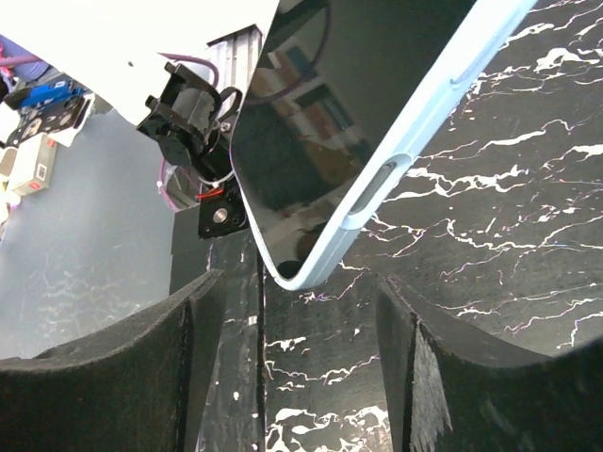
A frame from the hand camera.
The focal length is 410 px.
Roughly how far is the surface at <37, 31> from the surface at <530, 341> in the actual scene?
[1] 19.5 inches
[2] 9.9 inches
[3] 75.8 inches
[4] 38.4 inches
1

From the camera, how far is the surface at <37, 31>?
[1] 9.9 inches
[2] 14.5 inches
2

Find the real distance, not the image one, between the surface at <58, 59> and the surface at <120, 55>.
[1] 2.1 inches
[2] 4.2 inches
1

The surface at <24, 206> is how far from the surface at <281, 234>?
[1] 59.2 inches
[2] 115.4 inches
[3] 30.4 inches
3

